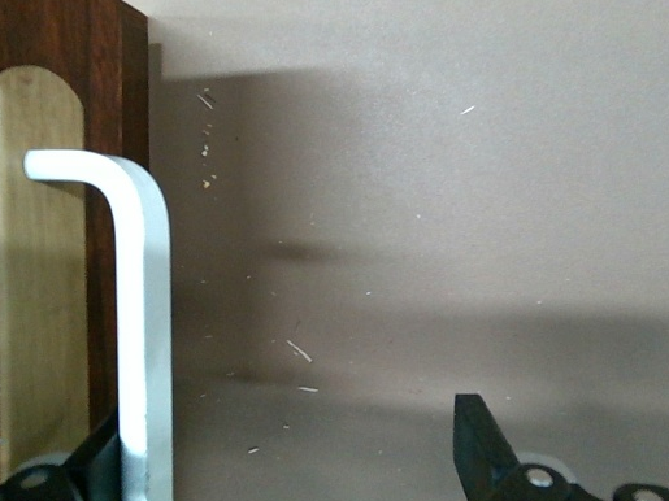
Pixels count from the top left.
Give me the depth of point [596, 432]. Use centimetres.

23.7

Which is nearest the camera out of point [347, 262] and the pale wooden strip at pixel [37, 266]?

pale wooden strip at pixel [37, 266]

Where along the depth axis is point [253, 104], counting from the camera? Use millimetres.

264

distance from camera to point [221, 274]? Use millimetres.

279

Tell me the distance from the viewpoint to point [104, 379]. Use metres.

0.163

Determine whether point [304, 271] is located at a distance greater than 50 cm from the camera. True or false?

False

